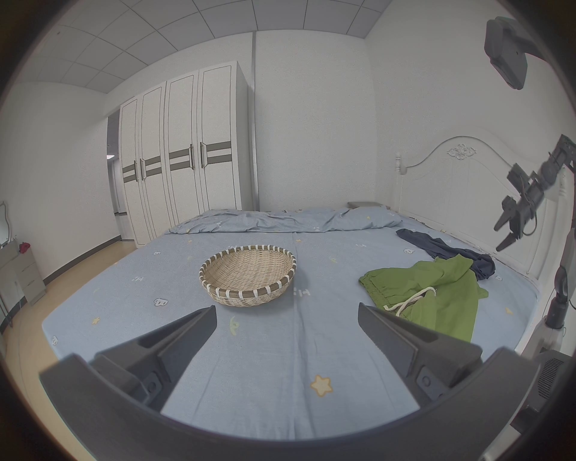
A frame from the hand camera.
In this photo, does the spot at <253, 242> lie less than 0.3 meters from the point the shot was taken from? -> no
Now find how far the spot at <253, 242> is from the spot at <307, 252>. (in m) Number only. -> 0.280
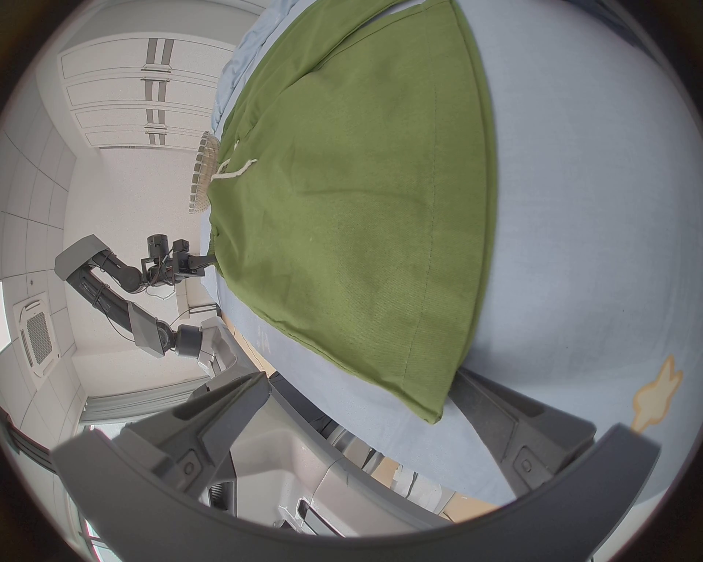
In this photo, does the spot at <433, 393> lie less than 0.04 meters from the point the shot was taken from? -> no
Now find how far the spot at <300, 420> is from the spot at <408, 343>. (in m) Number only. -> 0.171
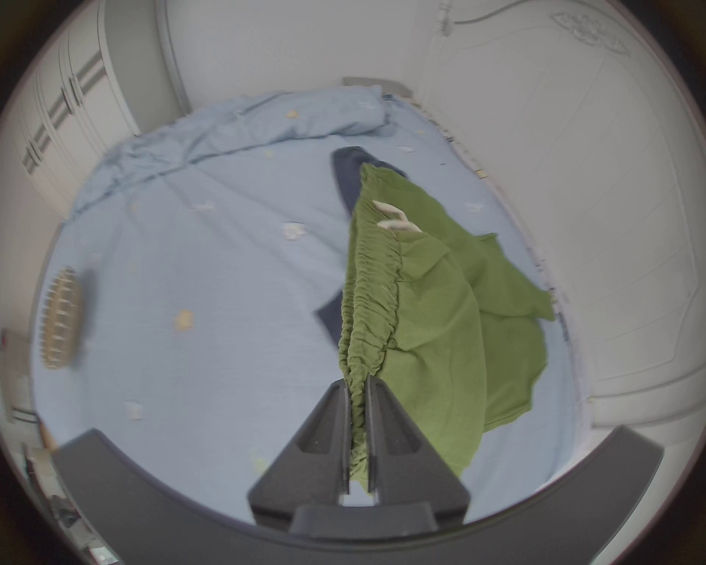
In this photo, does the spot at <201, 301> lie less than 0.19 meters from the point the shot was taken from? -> no
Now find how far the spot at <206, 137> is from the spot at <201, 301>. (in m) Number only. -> 0.498
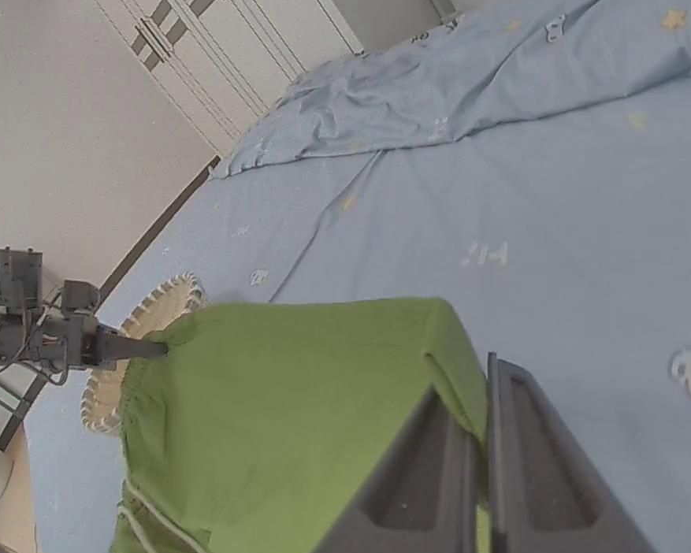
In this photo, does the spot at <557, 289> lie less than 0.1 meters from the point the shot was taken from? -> no
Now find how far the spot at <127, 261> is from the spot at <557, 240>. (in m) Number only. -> 3.586
